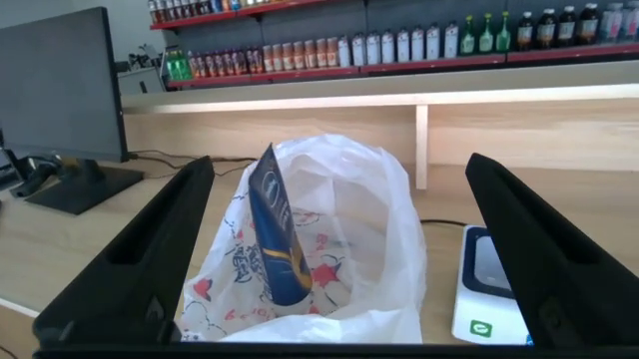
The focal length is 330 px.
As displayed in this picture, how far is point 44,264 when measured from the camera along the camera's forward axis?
0.538m

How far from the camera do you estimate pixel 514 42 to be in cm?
182.4

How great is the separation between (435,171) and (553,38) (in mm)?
1633

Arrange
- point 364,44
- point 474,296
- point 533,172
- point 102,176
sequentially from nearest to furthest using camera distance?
1. point 474,296
2. point 533,172
3. point 102,176
4. point 364,44

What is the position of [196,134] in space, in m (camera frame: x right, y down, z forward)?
(-0.322, -0.120, 0.855)

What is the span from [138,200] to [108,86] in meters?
0.245

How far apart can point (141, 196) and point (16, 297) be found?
29.3cm

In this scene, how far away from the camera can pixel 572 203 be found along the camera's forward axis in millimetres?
508

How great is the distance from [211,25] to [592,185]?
8.916ft

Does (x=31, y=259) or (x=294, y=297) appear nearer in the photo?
(x=294, y=297)

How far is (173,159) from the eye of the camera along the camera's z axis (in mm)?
908

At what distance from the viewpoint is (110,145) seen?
2.163ft

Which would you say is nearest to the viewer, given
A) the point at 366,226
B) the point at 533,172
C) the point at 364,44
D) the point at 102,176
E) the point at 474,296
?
the point at 474,296

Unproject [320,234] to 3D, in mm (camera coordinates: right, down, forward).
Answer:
(3, 81, 480)

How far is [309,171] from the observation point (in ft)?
1.467

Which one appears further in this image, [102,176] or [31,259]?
[102,176]

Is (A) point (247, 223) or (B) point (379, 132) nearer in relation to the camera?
(A) point (247, 223)

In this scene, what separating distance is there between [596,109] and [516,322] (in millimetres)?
445

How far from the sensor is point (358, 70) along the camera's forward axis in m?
2.183

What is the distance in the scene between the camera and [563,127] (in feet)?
1.879

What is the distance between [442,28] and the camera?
2026mm

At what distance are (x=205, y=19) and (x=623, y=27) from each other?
247.1 cm

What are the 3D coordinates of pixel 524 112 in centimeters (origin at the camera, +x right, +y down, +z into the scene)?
(36.9, -12.2, 58.2)
